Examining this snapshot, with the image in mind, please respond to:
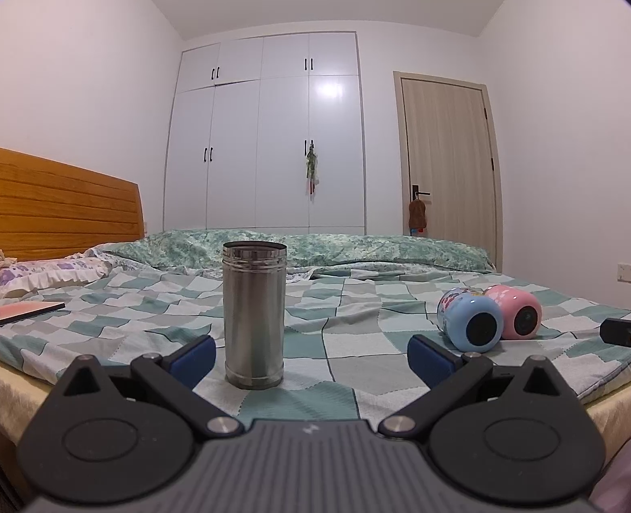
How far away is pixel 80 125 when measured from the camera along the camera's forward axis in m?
1.281

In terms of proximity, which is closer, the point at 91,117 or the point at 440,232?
the point at 91,117

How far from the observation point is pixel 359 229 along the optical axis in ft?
7.554

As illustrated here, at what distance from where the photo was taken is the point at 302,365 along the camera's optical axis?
0.333 meters

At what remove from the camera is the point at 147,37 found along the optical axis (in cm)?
172.3

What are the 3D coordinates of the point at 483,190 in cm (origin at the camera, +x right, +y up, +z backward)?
(142.8, 57.1, -224.3)

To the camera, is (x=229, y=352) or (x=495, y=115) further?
(x=495, y=115)

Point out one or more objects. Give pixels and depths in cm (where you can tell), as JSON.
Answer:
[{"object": "pink book", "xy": [27, 311]}, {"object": "steel cup", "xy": [254, 314], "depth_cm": 27.0}, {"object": "wooden headboard", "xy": [59, 204], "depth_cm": 111.8}]

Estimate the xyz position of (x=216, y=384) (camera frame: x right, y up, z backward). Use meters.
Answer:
(-0.097, -0.126, -0.267)

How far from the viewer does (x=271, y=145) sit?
2311mm

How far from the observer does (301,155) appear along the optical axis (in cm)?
230.2

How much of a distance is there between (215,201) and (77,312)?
1.971 meters

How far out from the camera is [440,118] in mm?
2236

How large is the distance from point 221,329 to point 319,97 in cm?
235.7

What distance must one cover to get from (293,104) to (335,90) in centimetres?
36.9

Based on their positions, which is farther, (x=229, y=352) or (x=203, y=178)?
(x=203, y=178)

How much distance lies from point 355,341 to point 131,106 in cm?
234.7

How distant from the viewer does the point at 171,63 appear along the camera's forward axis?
220.0 cm
